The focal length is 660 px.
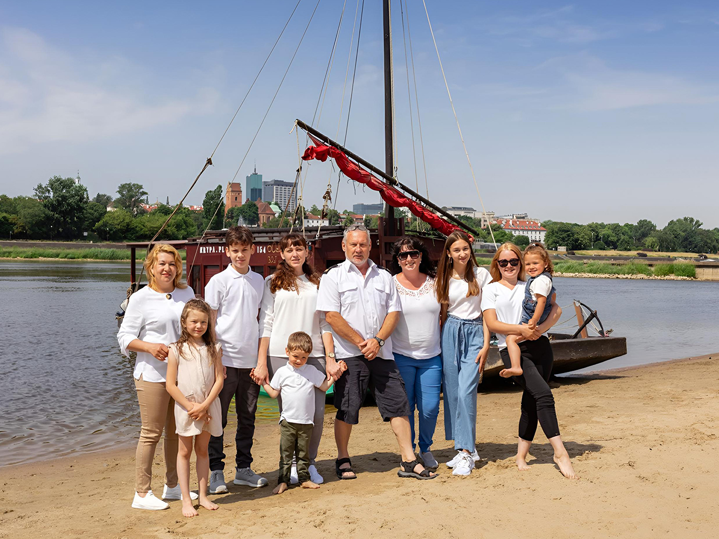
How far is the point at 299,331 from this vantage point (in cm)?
519

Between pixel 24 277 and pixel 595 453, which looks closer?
pixel 595 453

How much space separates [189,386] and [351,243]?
5.46 feet

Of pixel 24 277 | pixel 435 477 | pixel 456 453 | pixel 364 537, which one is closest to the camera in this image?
pixel 364 537

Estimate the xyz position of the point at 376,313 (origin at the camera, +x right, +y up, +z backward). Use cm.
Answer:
(13, -36, -525)

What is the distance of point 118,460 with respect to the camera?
7.64 meters

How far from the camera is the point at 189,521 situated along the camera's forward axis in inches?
184

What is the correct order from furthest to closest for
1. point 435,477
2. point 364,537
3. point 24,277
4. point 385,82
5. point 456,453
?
point 24,277 > point 385,82 > point 456,453 > point 435,477 > point 364,537

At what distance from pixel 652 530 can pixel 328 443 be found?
420 cm

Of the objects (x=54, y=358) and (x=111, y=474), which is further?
(x=54, y=358)

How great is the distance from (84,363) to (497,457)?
13.4 meters

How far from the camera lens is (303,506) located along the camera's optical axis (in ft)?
16.0

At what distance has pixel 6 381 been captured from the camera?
14.0 m

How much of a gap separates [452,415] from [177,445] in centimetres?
234

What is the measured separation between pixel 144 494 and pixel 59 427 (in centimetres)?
576

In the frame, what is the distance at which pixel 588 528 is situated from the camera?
14.3 feet

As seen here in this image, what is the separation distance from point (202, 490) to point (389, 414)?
5.15ft

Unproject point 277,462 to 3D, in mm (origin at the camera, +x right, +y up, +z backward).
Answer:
(-882, -2072, -7041)

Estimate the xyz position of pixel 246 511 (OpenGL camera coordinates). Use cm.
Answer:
(-83, -179, -484)

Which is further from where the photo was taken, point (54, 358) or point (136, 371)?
point (54, 358)

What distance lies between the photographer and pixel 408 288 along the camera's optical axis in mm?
5508

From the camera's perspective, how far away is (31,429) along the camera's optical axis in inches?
384

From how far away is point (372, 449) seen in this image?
722 cm
